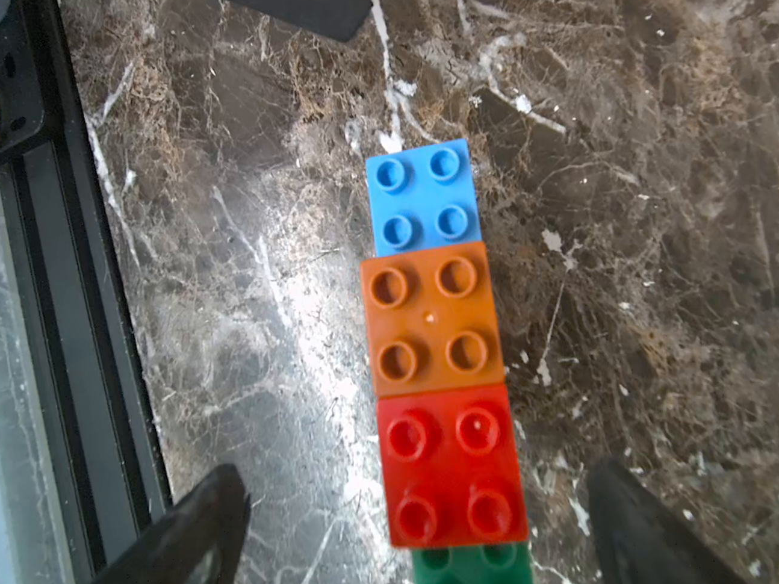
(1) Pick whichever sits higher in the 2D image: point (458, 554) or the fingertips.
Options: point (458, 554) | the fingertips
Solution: the fingertips
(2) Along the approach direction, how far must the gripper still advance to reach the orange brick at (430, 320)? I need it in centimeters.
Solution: 1.5 cm
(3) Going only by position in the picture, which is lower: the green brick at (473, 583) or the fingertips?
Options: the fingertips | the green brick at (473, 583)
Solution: the green brick at (473, 583)
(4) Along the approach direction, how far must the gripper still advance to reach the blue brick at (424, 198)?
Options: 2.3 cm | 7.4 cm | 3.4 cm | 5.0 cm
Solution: 5.0 cm
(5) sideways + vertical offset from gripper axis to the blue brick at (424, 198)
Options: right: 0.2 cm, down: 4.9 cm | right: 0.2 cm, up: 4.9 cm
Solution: right: 0.2 cm, up: 4.9 cm
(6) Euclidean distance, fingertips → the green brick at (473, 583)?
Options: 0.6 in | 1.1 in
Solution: 1.1 in
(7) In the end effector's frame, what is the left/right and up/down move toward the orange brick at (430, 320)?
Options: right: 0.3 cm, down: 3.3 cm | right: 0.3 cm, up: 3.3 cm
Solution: right: 0.3 cm, up: 3.3 cm
